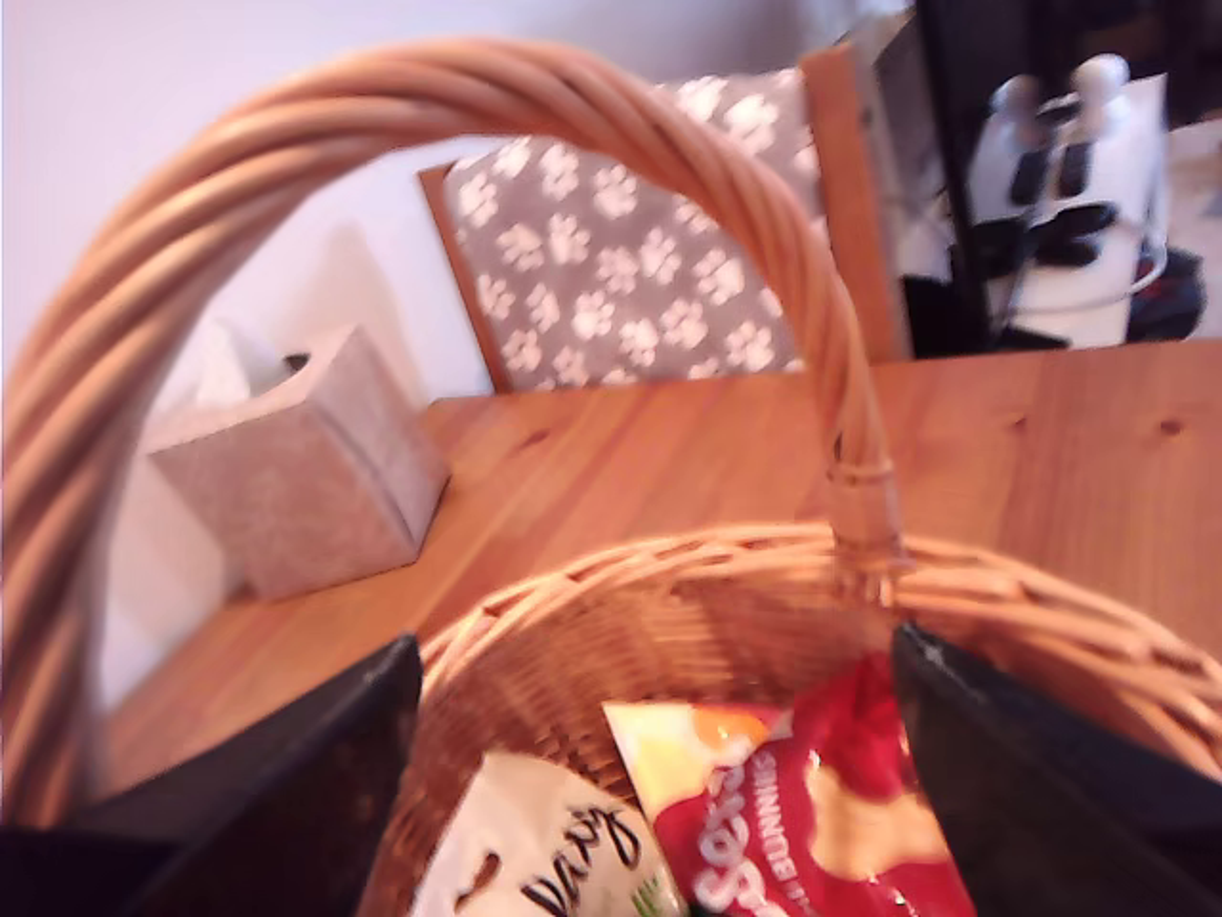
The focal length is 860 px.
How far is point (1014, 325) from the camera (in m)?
1.131
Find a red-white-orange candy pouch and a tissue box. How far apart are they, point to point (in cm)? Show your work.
Red-white-orange candy pouch: at (814, 812), depth ≈ 20.2 cm
Tissue box: at (298, 482), depth ≈ 50.0 cm
Difference in the image plane ≈ 24.3 cm
Depth difference = 50.0 - 20.2 = 29.8 cm
Straight-line distance = √(difference in the image plane² + depth difference²) = √(24.3² + 29.8²) = 38.5 cm
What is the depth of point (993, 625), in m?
0.186
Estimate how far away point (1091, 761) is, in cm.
8.9
